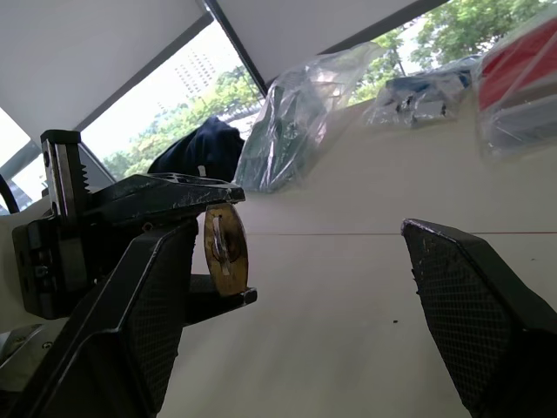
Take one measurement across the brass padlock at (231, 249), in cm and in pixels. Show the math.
True span ≈ 1.4 cm
Edge pixels: (206, 253), (246, 247)
Apparent span = √((246 - 206)² + (253 - 247)²) = 40 px
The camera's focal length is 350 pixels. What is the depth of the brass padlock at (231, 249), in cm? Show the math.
Depth = focal length · true span / apparent span = 350 · 1.4 / 40 = 12.2 cm
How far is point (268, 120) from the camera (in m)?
0.580
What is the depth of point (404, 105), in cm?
46.8
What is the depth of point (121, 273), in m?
0.066
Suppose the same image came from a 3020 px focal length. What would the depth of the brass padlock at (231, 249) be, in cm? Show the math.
Depth = focal length · true span / apparent span = 3020 · 1.4 / 40 = 105.7 cm
